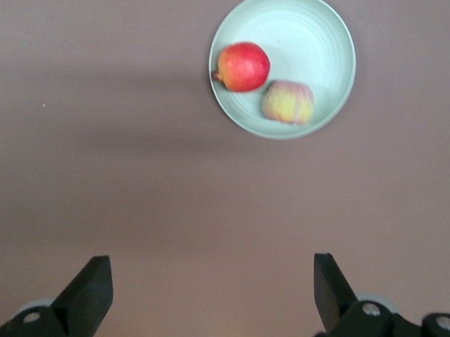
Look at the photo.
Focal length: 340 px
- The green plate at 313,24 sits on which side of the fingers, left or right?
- Right
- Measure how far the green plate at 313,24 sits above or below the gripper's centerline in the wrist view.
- 0.187 metres up
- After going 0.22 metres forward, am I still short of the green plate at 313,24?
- Yes
